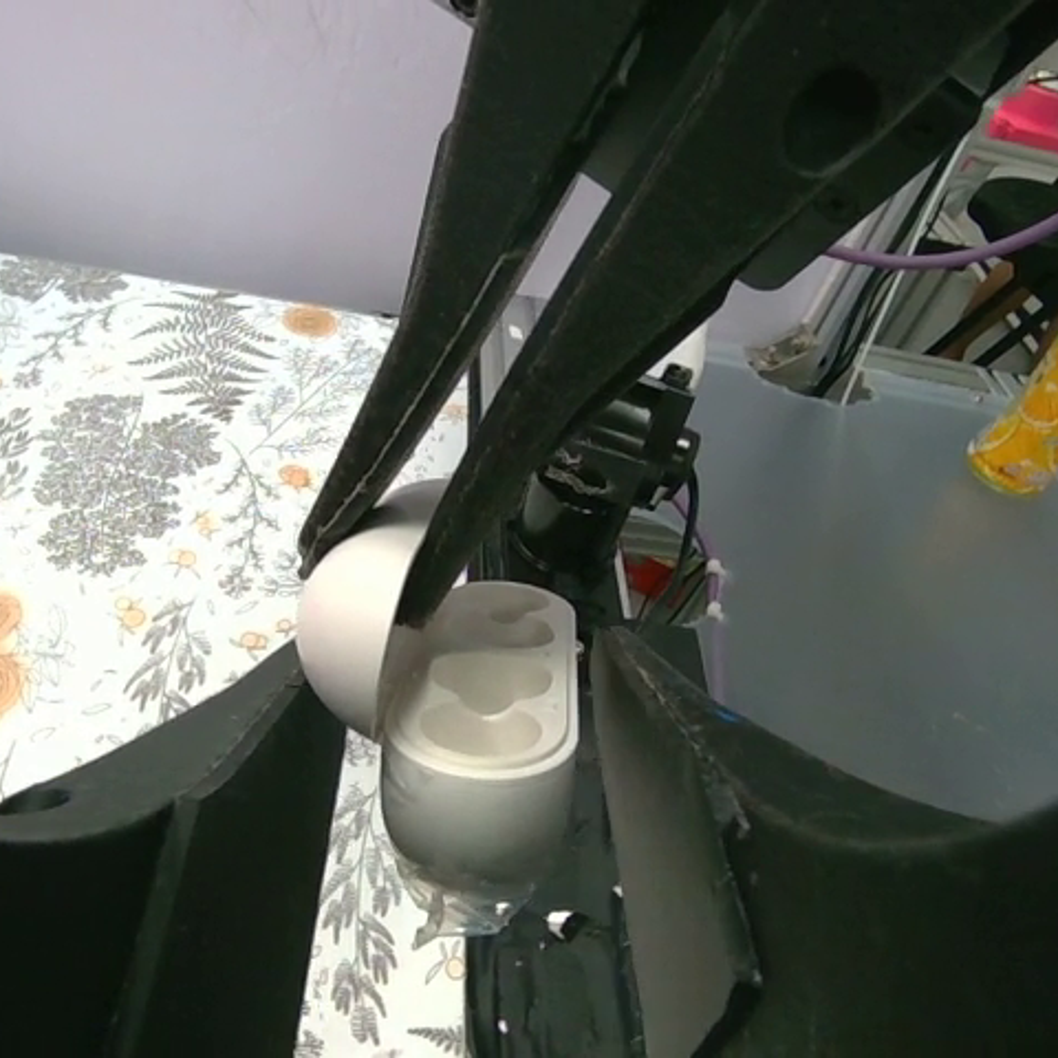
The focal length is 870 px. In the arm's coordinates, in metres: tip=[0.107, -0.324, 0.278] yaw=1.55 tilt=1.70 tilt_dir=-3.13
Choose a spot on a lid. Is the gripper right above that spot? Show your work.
Lid: at (351, 649)
Spot straight below the gripper: (470, 641)
Gap right in the picture ≈ -0.019 m
Gap up in the picture ≈ -0.034 m
Picture right, in the arm's axes = (cos(yaw), sin(yaw)) = (cos(1.55), sin(1.55)) = (0.021, 1.000)
Picture up, in the arm's axes = (-sin(yaw), cos(yaw)) = (-1.000, 0.021)
Move = gap right * picture right + gap up * picture up = -0.019 * (0.021, 1.000) + (-0.034) * (-1.000, 0.021) = (0.034, -0.020) m
Goal = tip + move = (0.107, -0.324) + (0.034, -0.020) = (0.141, -0.344) m
Distance to move = sqrt(0.034^2 + (-0.020)^2) = 0.039 m
Lined up (within 0.02 m)? 0.039 >= 0.02, so no
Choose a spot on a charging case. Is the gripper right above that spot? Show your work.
Charging case: at (468, 699)
Spot straight below the gripper: (470, 641)
Gap right in the picture ≈ -0.003 m
Gap up in the picture ≈ -0.029 m
Picture right, in the arm's axes = (cos(yaw), sin(yaw)) = (cos(1.55), sin(1.55)) = (0.021, 1.000)
Picture up, in the arm's axes = (-sin(yaw), cos(yaw)) = (-1.000, 0.021)
Move = gap right * picture right + gap up * picture up = -0.003 * (0.021, 1.000) + (-0.029) * (-1.000, 0.021) = (0.029, -0.004) m
Goal = tip + move = (0.107, -0.324) + (0.029, -0.004) = (0.136, -0.328) m
Distance to move = sqrt(0.029^2 + (-0.004)^2) = 0.029 m
Lined up (within 0.02 m)? 0.029 >= 0.02, so no
